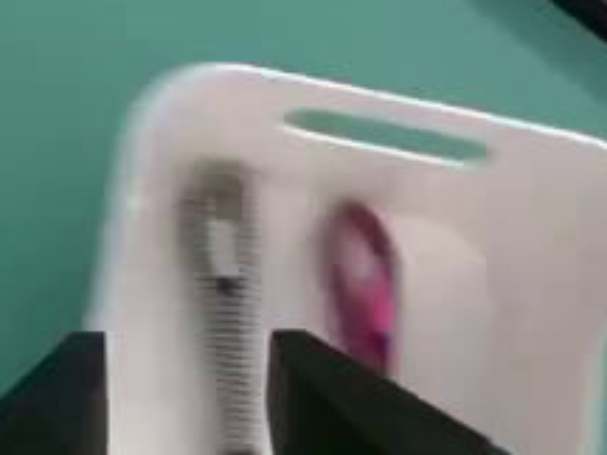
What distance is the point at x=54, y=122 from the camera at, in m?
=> About 0.290 m.
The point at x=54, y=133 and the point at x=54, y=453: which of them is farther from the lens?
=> The point at x=54, y=133 is the more distant one.
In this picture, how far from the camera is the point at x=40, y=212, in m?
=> 0.283 m or so.
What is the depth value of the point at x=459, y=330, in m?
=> Estimated at 0.305 m.
